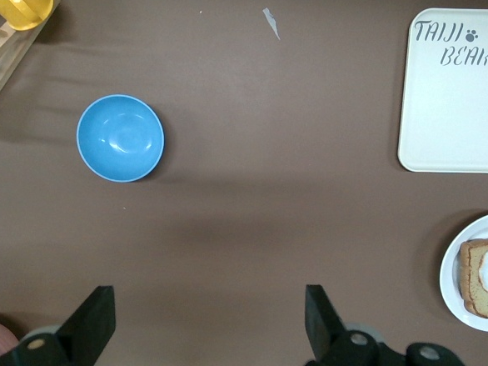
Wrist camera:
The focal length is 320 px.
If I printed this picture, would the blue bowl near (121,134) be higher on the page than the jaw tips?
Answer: yes
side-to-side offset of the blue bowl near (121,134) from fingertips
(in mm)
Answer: left 173 mm
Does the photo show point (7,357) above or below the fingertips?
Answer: below
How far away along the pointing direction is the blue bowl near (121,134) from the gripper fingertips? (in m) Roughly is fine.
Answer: around 0.38 m
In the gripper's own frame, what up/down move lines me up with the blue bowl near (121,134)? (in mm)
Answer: up 87 mm
